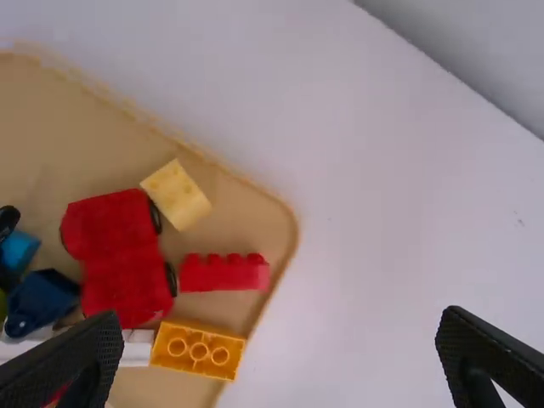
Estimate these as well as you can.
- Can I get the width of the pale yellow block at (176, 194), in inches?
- About 1.3 inches across.
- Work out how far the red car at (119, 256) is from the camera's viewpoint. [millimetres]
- It's about 226 millimetres away.
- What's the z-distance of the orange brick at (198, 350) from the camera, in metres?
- Approximately 0.244 metres.
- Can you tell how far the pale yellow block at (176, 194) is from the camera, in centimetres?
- Close to 24.7 centimetres.
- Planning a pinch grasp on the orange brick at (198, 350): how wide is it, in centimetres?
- Maybe 3.4 centimetres.
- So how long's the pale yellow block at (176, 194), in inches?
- It's 1.9 inches long.
